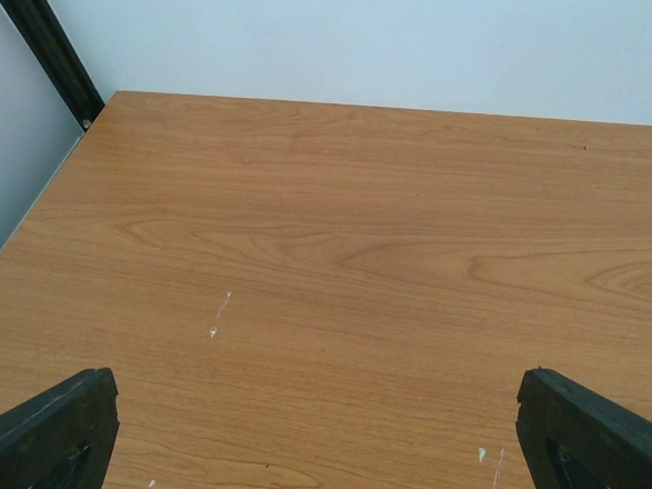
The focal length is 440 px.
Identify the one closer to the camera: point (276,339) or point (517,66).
point (276,339)
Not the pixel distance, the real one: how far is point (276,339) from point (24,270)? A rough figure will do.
roughly 0.24 m
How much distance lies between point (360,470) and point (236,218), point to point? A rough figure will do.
roughly 0.23 m
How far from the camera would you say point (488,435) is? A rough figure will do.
roughly 0.28 m
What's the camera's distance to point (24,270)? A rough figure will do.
roughly 0.37 m
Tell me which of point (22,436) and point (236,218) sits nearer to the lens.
point (22,436)
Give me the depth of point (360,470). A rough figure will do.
roughly 0.27 m
